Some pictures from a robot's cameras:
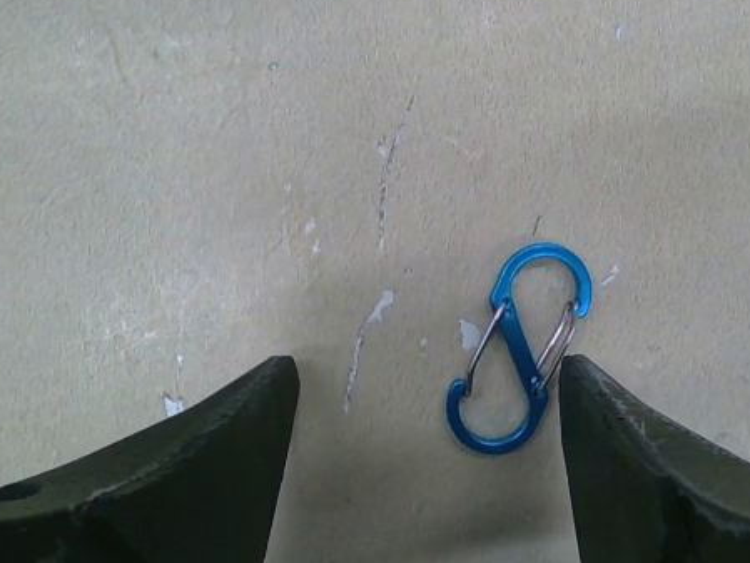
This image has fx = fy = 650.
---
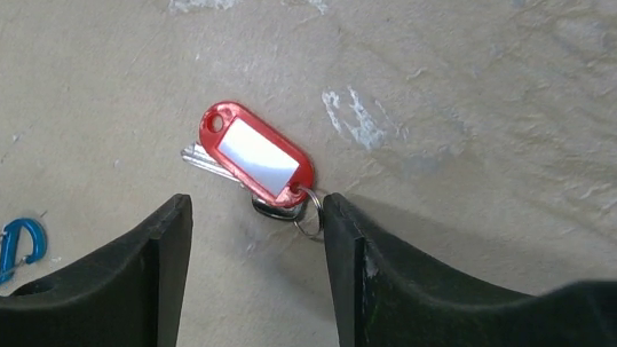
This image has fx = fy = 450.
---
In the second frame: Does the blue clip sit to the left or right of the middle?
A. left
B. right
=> A
